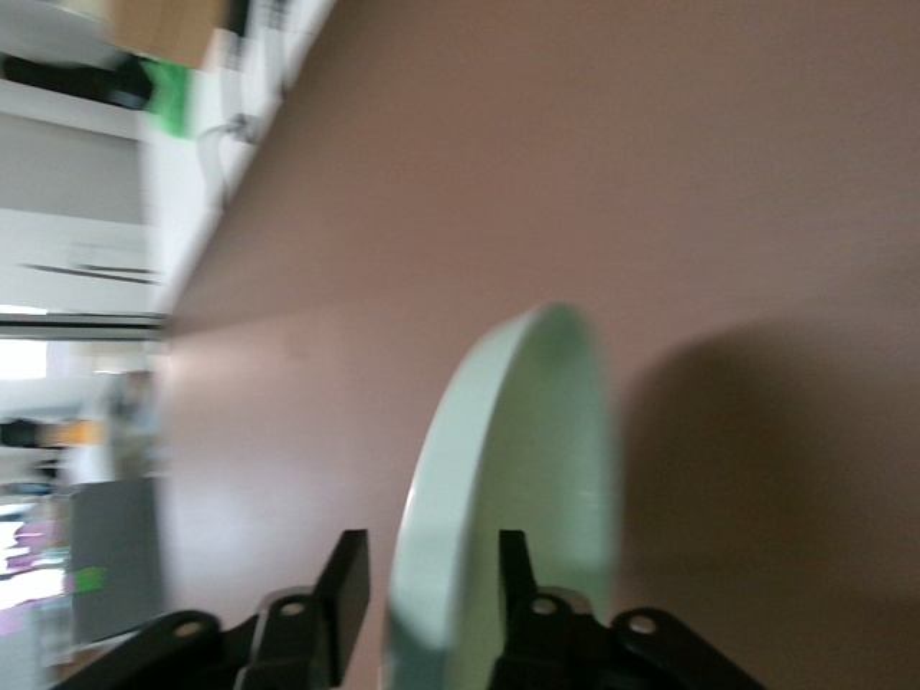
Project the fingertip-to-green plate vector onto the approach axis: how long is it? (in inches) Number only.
2.2
